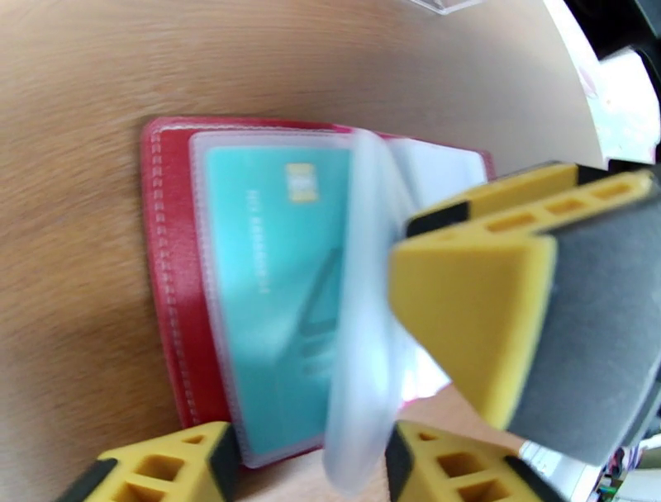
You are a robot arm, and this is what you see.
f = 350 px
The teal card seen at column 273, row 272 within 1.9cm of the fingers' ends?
No
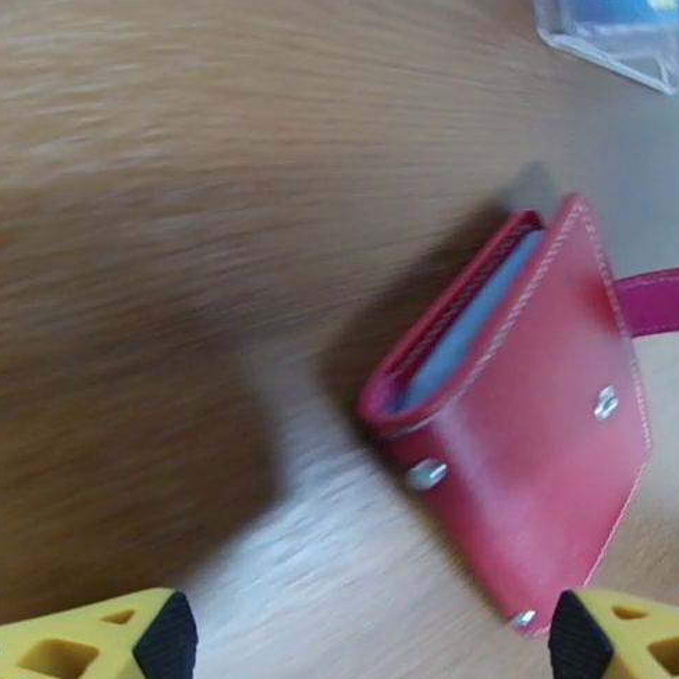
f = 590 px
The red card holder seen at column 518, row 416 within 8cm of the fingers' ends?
Yes
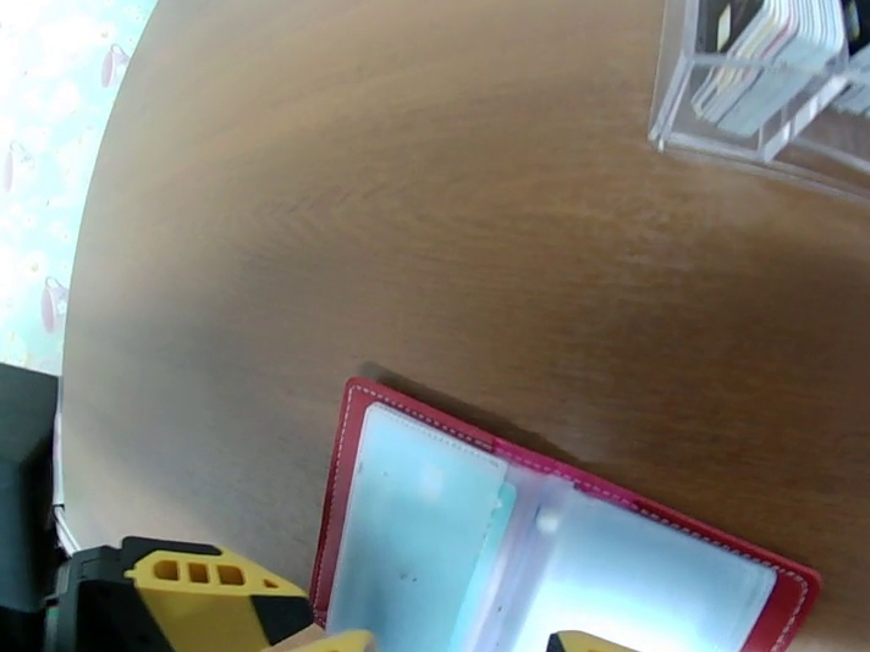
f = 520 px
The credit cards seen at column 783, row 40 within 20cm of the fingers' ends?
Yes
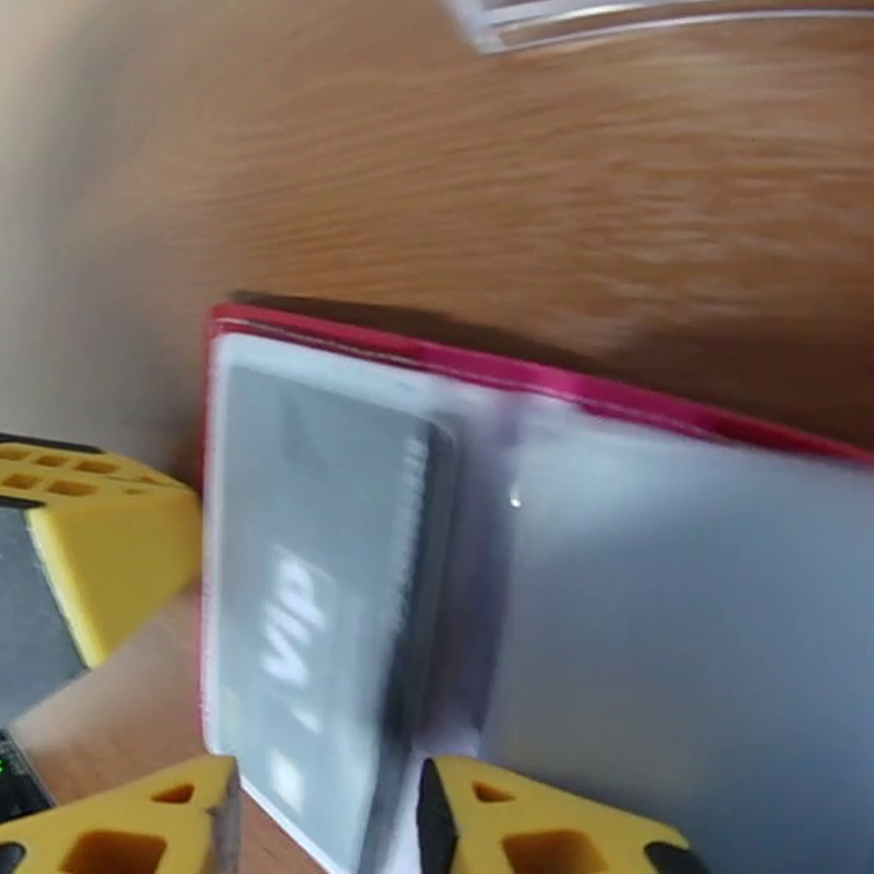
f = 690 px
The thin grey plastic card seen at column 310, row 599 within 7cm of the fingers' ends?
Yes
